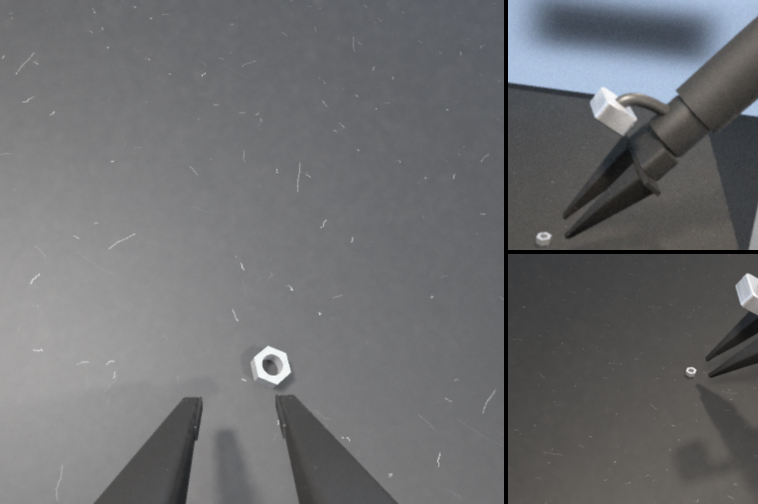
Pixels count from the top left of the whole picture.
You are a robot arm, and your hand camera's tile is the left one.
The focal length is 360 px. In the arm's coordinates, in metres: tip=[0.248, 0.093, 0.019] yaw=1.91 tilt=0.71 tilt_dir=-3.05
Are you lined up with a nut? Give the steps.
Nut: at (278, 362)
Spot straight below the gripper: (223, 416)
Gap right in the picture ≈ 0.027 m
Gap up in the picture ≈ 0.025 m
Picture right, in the arm's axes = (cos(yaw), sin(yaw)) = (cos(1.91), sin(1.91)) = (-0.333, 0.943)
Picture up, in the arm's axes = (-sin(yaw), cos(yaw)) = (-0.943, -0.333)
Move = gap right × picture right + gap up × picture up = 0.027 × (-0.333, 0.943) + 0.025 × (-0.943, -0.333) = (-0.033, 0.017) m
Target = tip + move = (0.248, 0.093) + (-0.033, 0.017) = (0.215, 0.110) m
Length of the move = √((-0.033)² + 0.017²) = 0.037 m
Lined up (within 0.02 m)? 0.037 ≥ 0.02, so no
